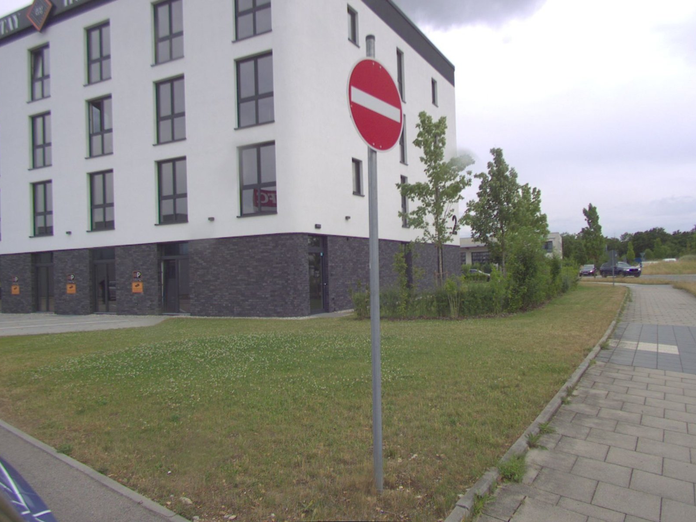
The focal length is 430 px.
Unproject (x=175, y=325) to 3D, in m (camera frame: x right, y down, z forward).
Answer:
(-5.66, 2.05, 14.28)

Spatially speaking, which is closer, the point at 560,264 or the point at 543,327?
the point at 543,327

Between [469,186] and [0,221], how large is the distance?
2286 cm

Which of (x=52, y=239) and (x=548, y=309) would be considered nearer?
(x=548, y=309)

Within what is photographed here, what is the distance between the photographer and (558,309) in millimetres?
13843

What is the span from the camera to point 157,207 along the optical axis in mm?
17716

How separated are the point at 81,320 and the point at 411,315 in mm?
13503

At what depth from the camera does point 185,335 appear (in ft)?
37.5

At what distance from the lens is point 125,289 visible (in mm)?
18262

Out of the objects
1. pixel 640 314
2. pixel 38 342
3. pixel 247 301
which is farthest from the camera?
pixel 247 301

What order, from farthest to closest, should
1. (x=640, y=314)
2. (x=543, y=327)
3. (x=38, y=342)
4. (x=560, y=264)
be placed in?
(x=560, y=264) > (x=640, y=314) > (x=38, y=342) > (x=543, y=327)

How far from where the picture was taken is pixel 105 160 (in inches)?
740

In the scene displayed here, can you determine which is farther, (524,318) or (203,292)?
(203,292)

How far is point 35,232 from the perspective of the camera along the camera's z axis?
2113 cm

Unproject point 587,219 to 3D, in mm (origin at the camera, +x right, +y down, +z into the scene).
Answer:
(24546, -4115, 44208)

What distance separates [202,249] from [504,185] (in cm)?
1311

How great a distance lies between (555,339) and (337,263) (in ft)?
32.3

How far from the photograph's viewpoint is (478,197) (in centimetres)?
1938

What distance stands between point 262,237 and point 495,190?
400 inches

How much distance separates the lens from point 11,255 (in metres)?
21.4

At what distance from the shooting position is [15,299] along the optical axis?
21294 millimetres

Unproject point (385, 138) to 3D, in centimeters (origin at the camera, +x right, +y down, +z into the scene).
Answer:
(24, -78, 281)

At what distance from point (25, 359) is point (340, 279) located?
1036cm
